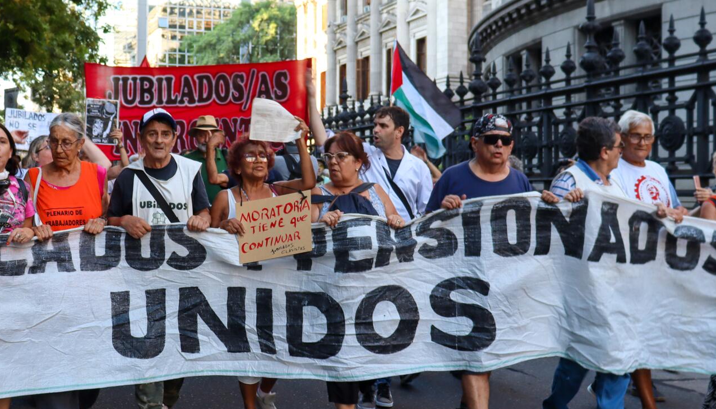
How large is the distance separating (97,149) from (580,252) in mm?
3808

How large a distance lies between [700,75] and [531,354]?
6768mm

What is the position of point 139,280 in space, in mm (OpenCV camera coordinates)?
(-1282, 445, 5541)

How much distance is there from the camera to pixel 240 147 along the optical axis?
5.75 m

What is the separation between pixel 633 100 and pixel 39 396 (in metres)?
9.13

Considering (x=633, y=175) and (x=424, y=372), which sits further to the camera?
(x=424, y=372)

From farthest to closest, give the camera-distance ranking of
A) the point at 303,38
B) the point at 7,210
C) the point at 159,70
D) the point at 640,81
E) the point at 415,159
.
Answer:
the point at 303,38
the point at 640,81
the point at 159,70
the point at 415,159
the point at 7,210

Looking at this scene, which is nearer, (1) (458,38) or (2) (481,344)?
(2) (481,344)

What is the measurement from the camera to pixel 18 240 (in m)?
5.17

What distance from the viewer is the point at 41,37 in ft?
64.2

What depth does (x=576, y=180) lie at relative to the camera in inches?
229

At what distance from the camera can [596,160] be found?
19.3ft

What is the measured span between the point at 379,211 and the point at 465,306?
32.7 inches

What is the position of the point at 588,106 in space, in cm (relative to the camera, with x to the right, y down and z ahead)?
(295, -126, 1246)

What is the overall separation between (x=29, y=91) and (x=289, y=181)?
30.4 meters

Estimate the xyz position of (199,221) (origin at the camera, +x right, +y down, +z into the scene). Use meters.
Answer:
(-0.92, 0.10, 5.53)

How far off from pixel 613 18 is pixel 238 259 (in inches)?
699

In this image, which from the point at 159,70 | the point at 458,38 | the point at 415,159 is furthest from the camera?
the point at 458,38

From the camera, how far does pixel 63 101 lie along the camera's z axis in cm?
3460

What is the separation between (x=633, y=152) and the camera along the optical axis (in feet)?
20.2

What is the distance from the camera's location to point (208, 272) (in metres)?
5.63

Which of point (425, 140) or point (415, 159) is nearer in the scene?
point (415, 159)

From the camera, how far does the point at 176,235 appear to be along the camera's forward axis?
5588 mm
